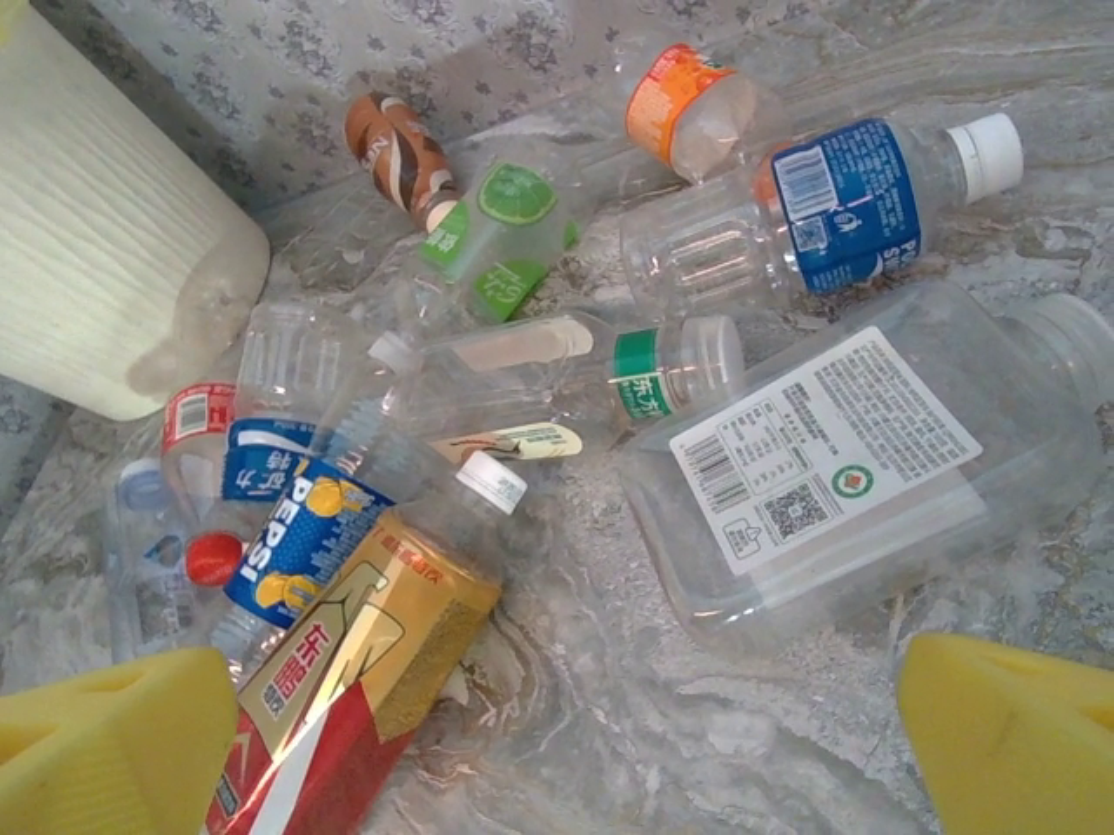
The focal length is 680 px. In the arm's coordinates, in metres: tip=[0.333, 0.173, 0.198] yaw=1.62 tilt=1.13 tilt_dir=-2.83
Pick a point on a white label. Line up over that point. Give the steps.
White label: pixel (836, 472)
Spot straight below the gripper: (826, 799)
Error right in the picture ≈ 0.034 m
Error up in the picture ≈ 0.088 m
Picture right, in the arm's axes = (cos(yaw), sin(yaw)) = (cos(1.62), sin(1.62)) = (-0.049, 0.999)
Picture up, in the arm's axes = (-sin(yaw), cos(yaw)) = (-0.999, -0.049)
Move = error right × picture right + error up × picture up = 0.034 × (-0.049, 0.999) + 0.088 × (-0.999, -0.049) = (-0.090, 0.030) m
New position = tip + move = (0.333, 0.173) + (-0.090, 0.030) = (0.243, 0.203) m
Length of the move = √((-0.090)² + 0.030²) = 0.095 m
Already lined up (within 0.02 m)? 0.095 ≥ 0.02, so no
